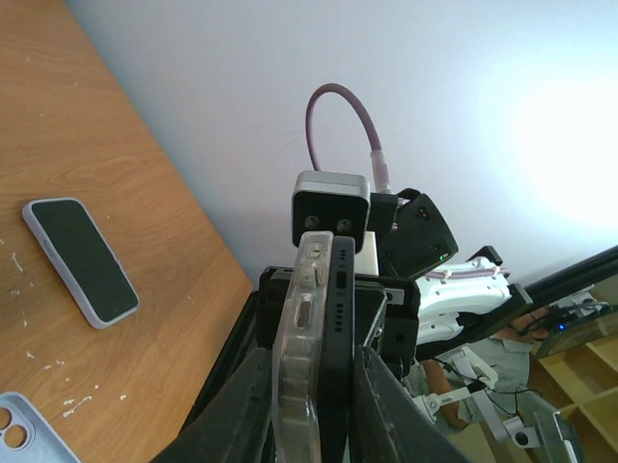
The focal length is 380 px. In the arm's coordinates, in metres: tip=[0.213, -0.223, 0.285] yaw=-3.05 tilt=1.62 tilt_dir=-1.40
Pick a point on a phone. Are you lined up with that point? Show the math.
Phone: pixel (73, 245)
Going straight down, the gripper lands at: (311, 370)
Error right in the image ≈ -0.066 m
Error up in the image ≈ 0.294 m
Image right, in the arm's axes = (cos(yaw), sin(yaw)) = (cos(-3.05), sin(-3.05)) = (-0.996, -0.091)
Image up, in the arm's axes = (-sin(yaw), cos(yaw)) = (0.091, -0.996)
Move = error right × image right + error up × image up = -0.066 × (-0.996, -0.091) + 0.294 × (0.091, -0.996) = (0.092, -0.287) m
New position = tip + move = (0.213, -0.223) + (0.092, -0.287) = (0.305, -0.510) m
Distance to move = √(0.092² + (-0.287)²) = 0.301 m
Lined up (within 0.02 m)? 0.301 ≥ 0.02, so no
